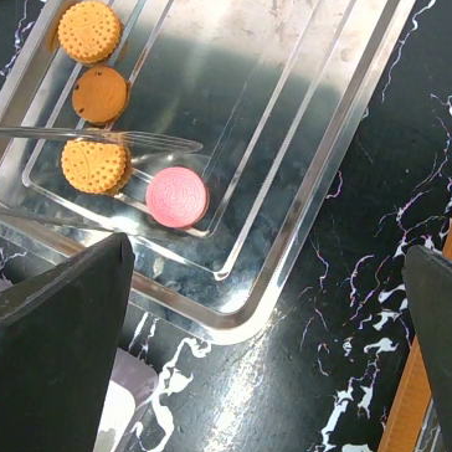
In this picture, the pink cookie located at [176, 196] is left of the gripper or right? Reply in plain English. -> Relative to my fingers, the pink cookie located at [176, 196] is on my left.
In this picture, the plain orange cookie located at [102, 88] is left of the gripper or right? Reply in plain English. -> Relative to my fingers, the plain orange cookie located at [102, 88] is on my left.
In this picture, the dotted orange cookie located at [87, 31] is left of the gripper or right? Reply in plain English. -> Relative to my fingers, the dotted orange cookie located at [87, 31] is on my left.
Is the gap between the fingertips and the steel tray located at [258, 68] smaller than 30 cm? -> Yes
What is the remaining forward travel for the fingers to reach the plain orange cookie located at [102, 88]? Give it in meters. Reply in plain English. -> The fingertips would draw even with the plain orange cookie located at [102, 88] after a forward move of 0.216 m.
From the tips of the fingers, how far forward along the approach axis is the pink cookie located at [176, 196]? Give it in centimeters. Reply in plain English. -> Moving straight along its axis, the tool tip reaches the level of the pink cookie located at [176, 196] after 14.6 cm.
